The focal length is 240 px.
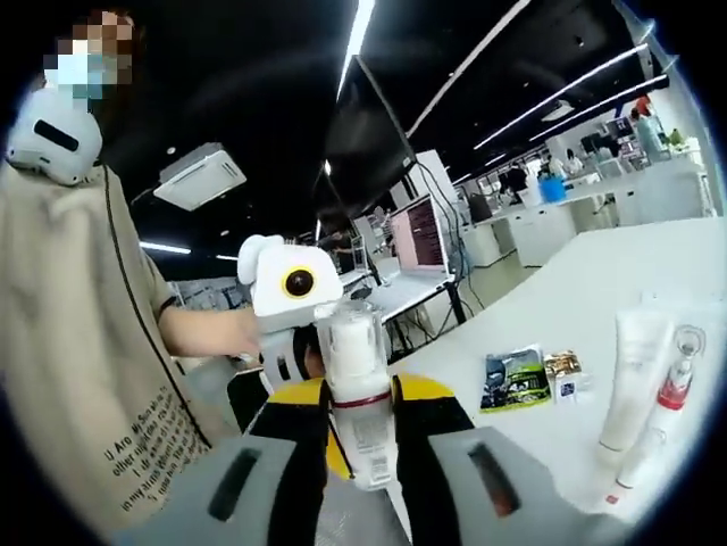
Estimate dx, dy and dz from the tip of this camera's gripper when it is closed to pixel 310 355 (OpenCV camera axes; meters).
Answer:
(-0.056, 0.017, 0.067)

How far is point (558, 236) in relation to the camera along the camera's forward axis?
6.138 ft

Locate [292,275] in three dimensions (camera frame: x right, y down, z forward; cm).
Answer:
(-5.2, 0.3, 17.3)

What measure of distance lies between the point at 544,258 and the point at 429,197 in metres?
2.443

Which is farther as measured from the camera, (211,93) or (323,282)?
(211,93)

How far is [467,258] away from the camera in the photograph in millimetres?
3559

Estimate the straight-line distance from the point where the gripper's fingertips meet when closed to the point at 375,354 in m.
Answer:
0.029

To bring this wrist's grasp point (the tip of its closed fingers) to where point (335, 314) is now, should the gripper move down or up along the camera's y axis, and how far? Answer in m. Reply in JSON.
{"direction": "up", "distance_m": 0.035}

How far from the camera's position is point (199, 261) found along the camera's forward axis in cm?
427.0

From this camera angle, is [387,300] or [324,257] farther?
[387,300]

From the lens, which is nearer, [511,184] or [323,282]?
[323,282]

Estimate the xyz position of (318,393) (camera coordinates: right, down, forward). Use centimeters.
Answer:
(-1.8, 4.9, 8.7)

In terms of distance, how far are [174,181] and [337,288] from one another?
271.0 centimetres

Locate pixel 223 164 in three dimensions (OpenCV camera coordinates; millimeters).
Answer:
(-1480, -1143, 2051)

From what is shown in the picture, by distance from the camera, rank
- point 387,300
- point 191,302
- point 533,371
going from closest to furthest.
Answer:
1. point 533,371
2. point 387,300
3. point 191,302

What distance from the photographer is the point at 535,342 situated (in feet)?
1.212

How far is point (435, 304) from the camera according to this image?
6.933 feet

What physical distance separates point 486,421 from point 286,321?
12.32 inches

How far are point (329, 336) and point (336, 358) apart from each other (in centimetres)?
1.1

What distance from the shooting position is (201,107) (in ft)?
4.508

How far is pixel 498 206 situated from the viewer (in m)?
3.312

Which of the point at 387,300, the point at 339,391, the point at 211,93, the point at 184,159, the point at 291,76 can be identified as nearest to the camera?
the point at 339,391

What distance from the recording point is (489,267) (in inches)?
128.26

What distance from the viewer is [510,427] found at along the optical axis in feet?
0.753

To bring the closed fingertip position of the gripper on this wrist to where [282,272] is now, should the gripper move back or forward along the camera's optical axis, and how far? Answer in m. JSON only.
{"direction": "forward", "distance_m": 0.044}

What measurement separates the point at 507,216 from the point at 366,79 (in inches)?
110.24

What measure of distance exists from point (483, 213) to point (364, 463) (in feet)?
12.278
